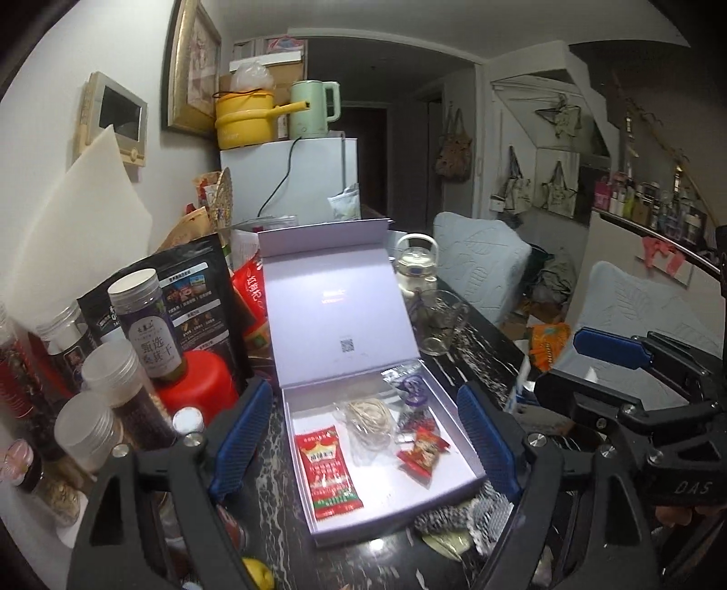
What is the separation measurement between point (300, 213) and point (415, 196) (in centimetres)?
264.3

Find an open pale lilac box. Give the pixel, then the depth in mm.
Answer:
(318, 422), 389 mm

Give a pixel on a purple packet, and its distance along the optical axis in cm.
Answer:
[411,386], 39.5 cm

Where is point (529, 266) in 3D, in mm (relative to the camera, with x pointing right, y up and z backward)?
(1303, 314, -1881)

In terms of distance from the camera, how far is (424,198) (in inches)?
121.65

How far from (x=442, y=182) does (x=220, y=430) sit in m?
2.78

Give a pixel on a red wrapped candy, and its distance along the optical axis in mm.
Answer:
(423, 449), 312 mm

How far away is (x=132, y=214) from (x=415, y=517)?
0.65 metres

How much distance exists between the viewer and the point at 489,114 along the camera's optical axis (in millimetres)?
1517

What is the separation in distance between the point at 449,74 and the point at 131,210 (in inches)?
102.34

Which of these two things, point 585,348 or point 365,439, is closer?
point 585,348

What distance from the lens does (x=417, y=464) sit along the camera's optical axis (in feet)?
0.99

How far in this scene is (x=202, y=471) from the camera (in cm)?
6.2

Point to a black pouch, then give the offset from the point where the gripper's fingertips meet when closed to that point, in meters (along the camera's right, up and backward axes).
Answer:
(196, 295), offset (-0.221, 0.050, -0.194)

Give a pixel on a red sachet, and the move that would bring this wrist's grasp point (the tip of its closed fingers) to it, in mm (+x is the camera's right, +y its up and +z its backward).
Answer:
(330, 477), offset (-40, -178, -170)

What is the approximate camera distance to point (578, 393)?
91mm

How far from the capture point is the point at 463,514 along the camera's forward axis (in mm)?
227

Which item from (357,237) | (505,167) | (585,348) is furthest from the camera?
(505,167)

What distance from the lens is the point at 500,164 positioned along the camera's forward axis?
1720mm

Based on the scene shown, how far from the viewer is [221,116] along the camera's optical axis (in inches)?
28.41

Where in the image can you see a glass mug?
[443, 326]

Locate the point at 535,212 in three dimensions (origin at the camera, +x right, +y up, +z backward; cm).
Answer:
(149.8, 81.7, -198.0)

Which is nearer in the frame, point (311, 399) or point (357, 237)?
point (311, 399)
